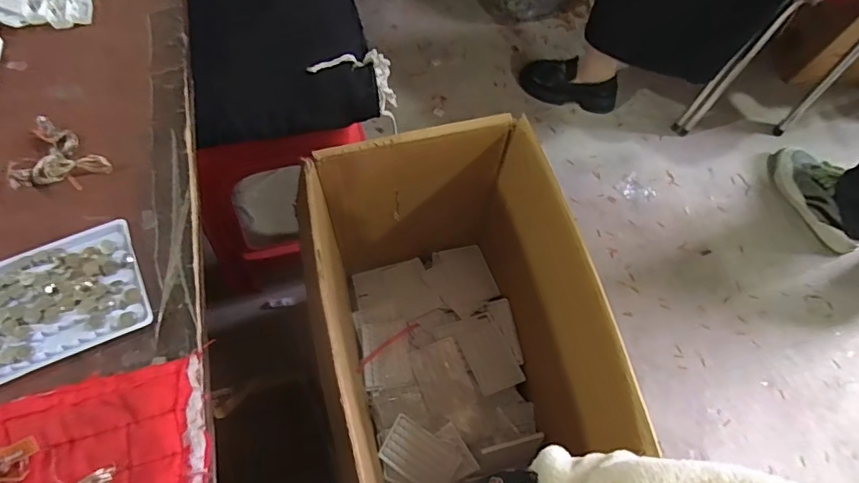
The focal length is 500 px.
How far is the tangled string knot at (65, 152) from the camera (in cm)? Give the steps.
Edge pixels: (6, 168), (112, 168)
Real span: about 8.9 cm
Span in the image = 112 - 6 = 106 px
Distance = focal length * real span / span in the image = 500 * 8.9 / 106 = 42.0 cm
